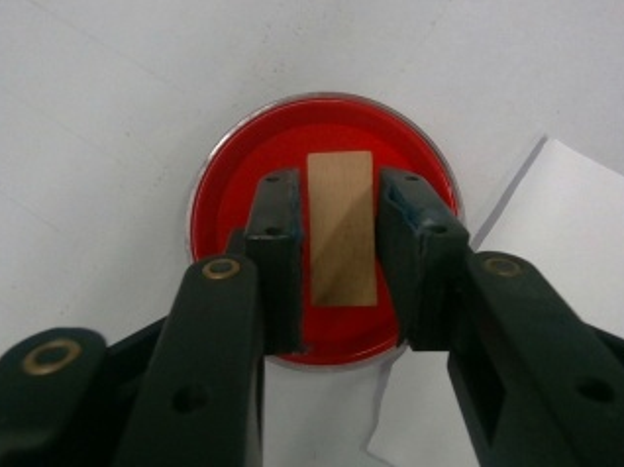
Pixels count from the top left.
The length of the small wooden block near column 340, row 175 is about 32mm.
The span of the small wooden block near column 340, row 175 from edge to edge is 13mm.
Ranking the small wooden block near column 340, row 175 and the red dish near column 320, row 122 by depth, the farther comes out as the red dish.
